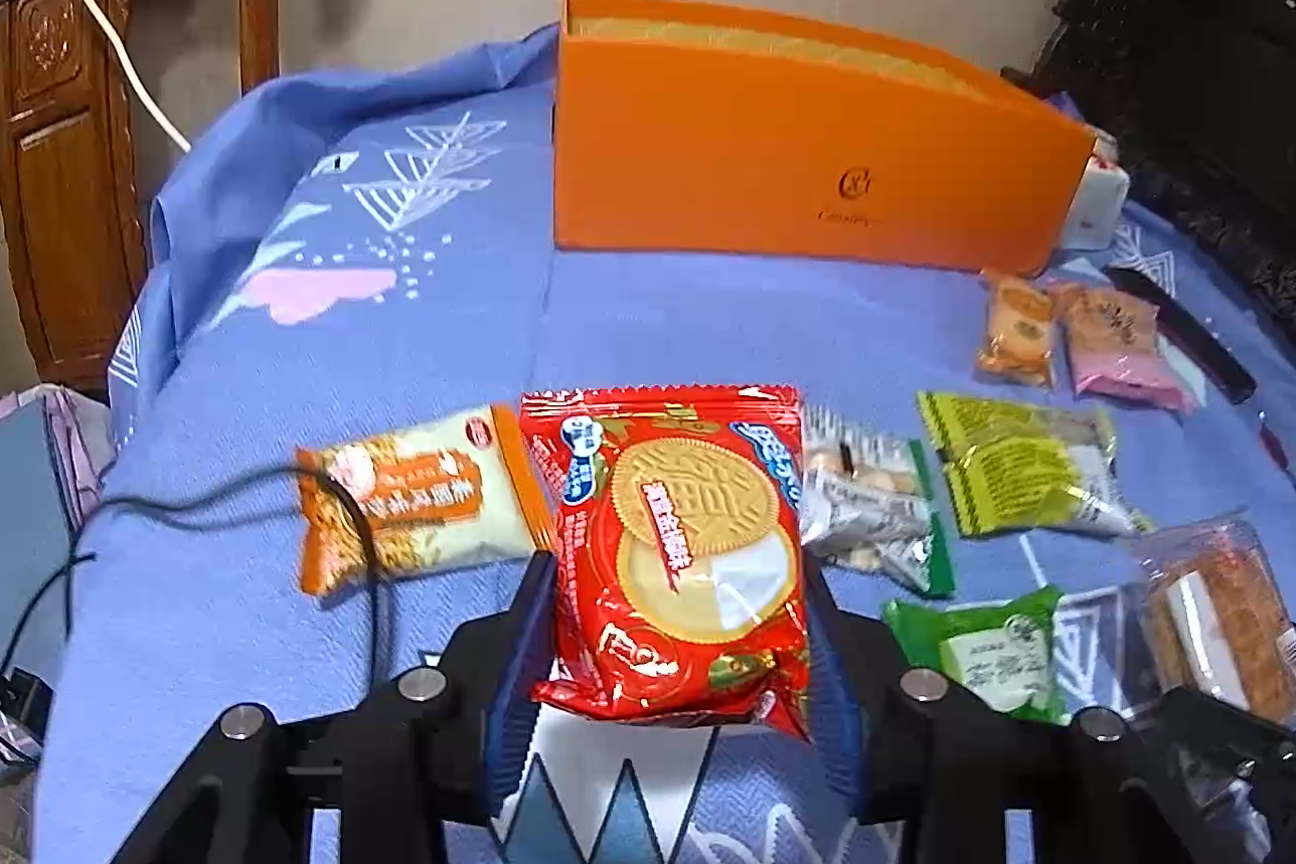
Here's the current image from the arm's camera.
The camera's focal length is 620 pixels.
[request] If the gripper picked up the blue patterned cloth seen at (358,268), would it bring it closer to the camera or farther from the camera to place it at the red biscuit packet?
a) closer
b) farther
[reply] a) closer
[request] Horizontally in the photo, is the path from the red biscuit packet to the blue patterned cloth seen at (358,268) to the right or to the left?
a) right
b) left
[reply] b) left
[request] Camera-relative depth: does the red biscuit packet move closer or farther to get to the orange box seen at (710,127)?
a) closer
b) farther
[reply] b) farther
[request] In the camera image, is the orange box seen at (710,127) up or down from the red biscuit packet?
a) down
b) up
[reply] b) up
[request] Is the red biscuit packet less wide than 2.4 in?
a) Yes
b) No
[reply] a) Yes
